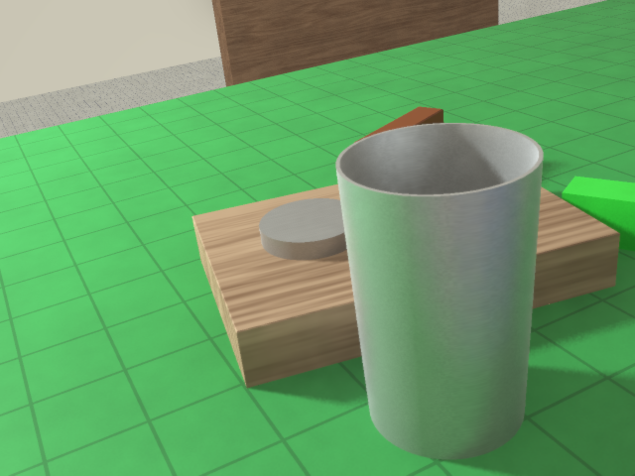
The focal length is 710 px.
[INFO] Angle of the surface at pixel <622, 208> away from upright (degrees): 0 degrees
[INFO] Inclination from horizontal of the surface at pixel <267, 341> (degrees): 90 degrees
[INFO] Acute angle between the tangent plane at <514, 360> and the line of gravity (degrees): 2 degrees
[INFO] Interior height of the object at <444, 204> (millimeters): 106 mm
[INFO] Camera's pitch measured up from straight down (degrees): 64 degrees
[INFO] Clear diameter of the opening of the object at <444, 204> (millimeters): 67 mm
